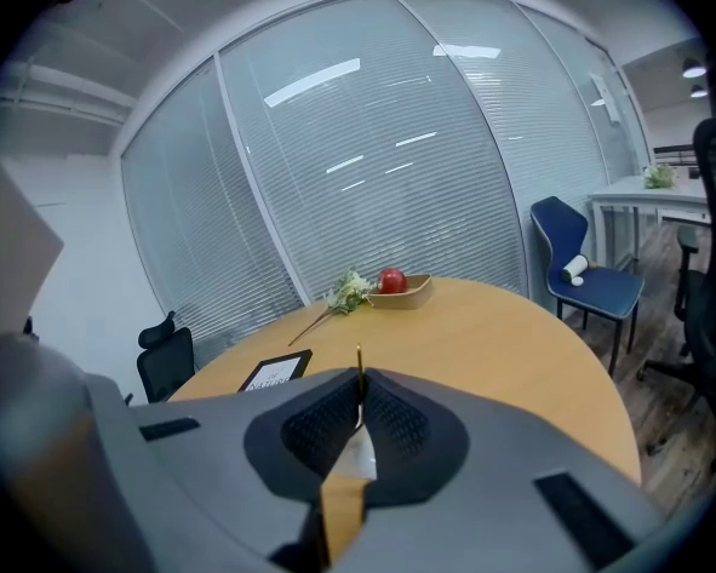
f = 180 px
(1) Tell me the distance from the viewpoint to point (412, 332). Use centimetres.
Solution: 34 cm.
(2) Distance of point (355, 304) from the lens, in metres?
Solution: 0.56 m.
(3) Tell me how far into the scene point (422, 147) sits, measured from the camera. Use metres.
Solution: 0.62 m.
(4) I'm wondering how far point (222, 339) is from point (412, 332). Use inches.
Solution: 46 in.
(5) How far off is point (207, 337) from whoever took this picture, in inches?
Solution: 39 in.
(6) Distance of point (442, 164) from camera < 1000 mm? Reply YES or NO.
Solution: YES.
